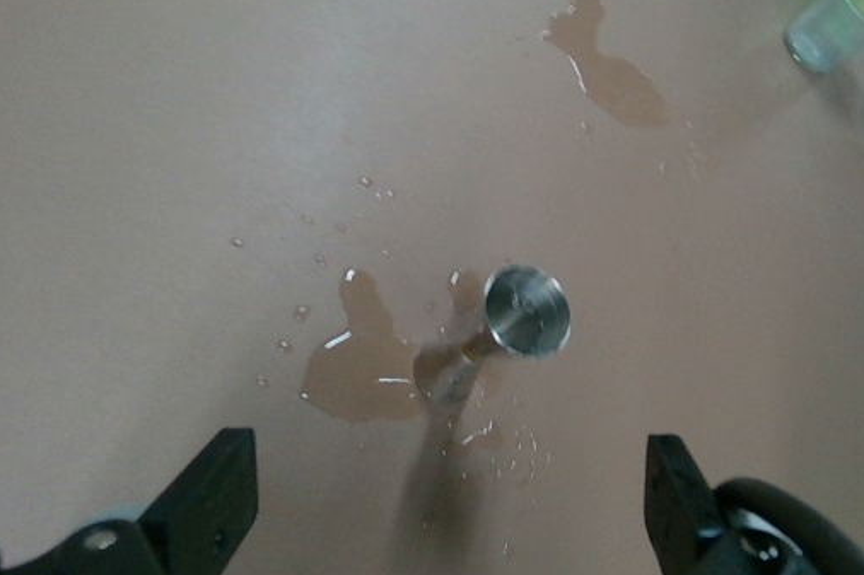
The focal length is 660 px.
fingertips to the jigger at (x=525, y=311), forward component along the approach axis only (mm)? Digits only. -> 170
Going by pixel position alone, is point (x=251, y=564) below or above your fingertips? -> below
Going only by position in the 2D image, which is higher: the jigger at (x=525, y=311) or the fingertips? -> the jigger at (x=525, y=311)
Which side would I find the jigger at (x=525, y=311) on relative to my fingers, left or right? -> right
